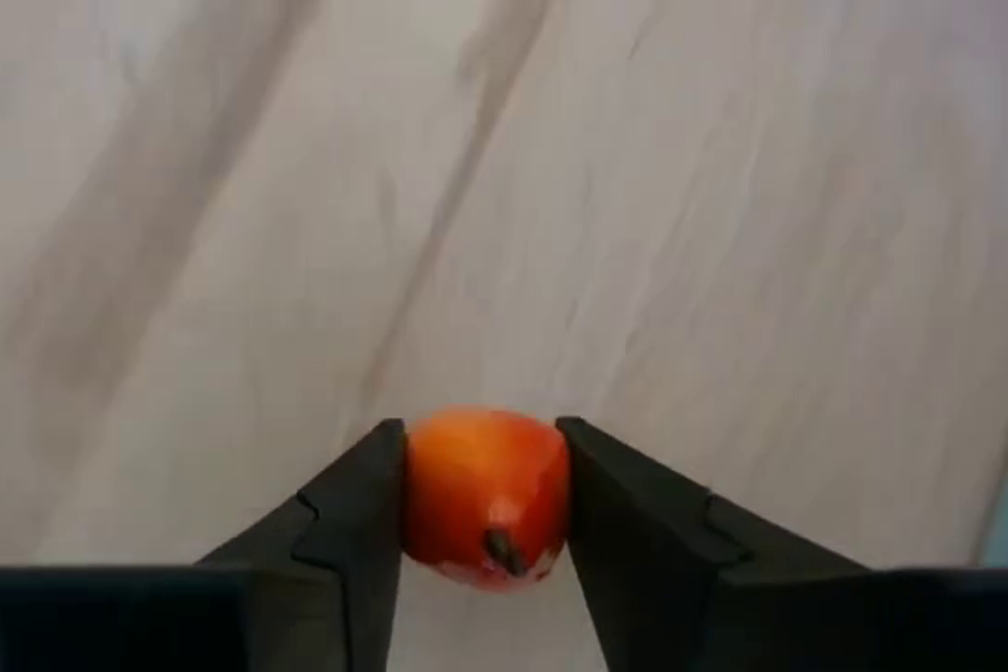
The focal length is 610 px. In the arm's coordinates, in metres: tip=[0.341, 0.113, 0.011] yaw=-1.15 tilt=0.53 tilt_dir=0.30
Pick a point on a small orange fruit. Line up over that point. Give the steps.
Small orange fruit: at (488, 495)
Spot straight below the gripper: (477, 443)
Error right in the image ~ -0.003 m
Error up in the image ~ -0.007 m
Image right, in the arm's axes = (cos(yaw), sin(yaw)) = (cos(-1.15), sin(-1.15)) = (0.408, -0.913)
Image up, in the arm's axes = (-sin(yaw), cos(yaw)) = (0.913, 0.408)
Move = error right * image right + error up * image up = -0.003 * (0.408, -0.913) + (-0.007) * (0.913, 0.408) = (-0.008, 0.000) m
Target = tip + move = (0.341, 0.113) + (-0.008, 0.000) = (0.333, 0.113) m
Distance to move = sqrt((-0.008)**2 + 0.000**2) = 0.008 m
Lined up before the move (within 0.02 m)? 0.008 < 0.02, so yes
